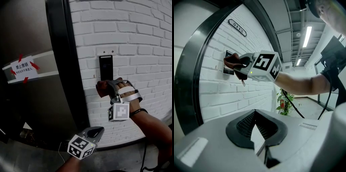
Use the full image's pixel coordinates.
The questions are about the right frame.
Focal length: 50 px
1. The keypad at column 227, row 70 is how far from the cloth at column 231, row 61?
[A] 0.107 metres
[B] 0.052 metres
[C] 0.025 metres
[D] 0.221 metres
[A]
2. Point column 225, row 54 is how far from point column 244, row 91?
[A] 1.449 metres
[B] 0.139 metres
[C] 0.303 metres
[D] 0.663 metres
[C]
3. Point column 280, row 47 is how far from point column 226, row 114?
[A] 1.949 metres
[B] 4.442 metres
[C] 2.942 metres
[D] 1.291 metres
[C]
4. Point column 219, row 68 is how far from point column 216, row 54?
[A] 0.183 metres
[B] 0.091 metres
[B]
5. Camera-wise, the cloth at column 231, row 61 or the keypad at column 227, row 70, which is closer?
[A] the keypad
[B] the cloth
[B]
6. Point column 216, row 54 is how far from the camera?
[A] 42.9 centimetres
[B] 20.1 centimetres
[B]
